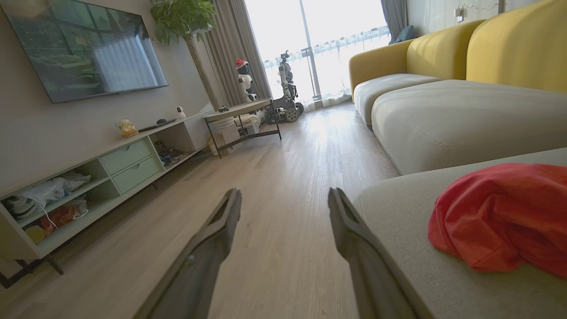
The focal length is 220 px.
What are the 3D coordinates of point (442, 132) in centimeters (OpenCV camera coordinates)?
(50.3, -8.3, 68.5)

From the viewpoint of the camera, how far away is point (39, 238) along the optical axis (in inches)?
46.28

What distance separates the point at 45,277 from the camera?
1.15m

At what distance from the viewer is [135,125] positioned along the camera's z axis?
2.11 metres

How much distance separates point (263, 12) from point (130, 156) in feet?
10.56

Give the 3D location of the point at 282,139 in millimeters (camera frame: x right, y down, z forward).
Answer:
(7, -219, 2508)

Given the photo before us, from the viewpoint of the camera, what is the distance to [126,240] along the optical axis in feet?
4.29

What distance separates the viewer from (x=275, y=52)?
3805mm

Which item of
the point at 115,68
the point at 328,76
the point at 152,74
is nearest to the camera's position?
the point at 115,68

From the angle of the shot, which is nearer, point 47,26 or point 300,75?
point 47,26

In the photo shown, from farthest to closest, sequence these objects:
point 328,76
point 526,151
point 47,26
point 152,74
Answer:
point 328,76, point 152,74, point 47,26, point 526,151

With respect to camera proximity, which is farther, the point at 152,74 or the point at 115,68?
the point at 152,74

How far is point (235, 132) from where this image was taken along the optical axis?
264.8cm

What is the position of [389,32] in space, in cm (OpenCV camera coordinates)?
(168.2, -198.4, 341.6)

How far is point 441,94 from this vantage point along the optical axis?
1064 mm

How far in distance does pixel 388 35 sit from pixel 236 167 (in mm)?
3229

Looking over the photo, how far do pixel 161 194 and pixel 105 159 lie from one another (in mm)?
540

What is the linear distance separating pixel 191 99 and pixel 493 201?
3190 millimetres

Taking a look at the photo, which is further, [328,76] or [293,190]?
[328,76]

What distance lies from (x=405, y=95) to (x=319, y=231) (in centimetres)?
91.4

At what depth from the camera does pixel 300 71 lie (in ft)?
12.63

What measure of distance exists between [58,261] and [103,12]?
2.05 m

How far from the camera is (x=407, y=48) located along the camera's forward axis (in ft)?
8.01
